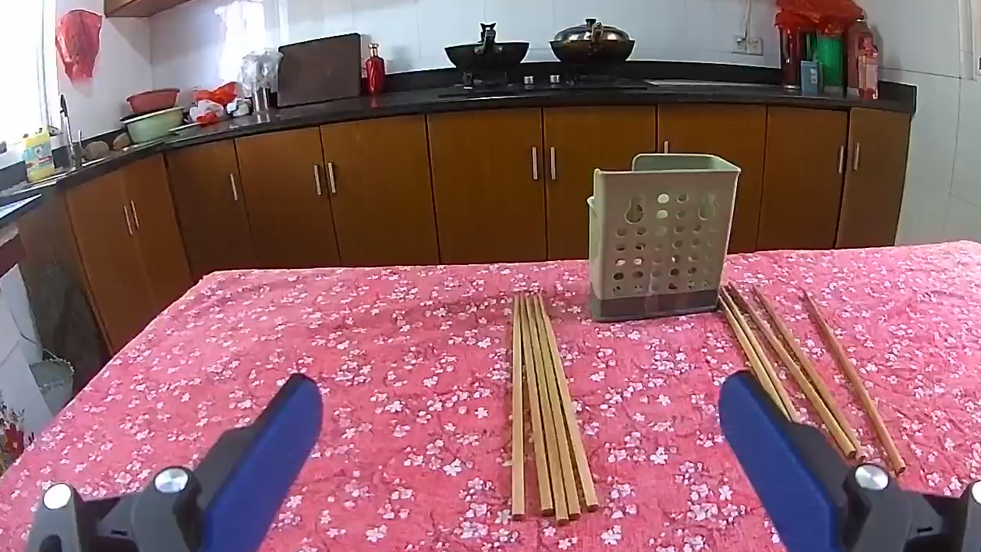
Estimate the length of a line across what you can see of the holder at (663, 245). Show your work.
Physical span ≈ 15.5 cm
Opposite edges: (663, 153), (665, 315)
Span in pixels = √((665 - 663)² + (315 - 153)²) = 162 px
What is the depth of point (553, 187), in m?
1.577
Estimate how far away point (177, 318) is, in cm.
43.8
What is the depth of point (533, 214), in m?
1.610
